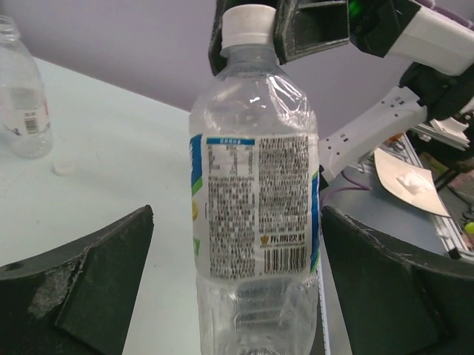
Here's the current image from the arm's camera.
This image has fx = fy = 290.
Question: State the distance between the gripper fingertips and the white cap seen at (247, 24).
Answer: 9.4 centimeters

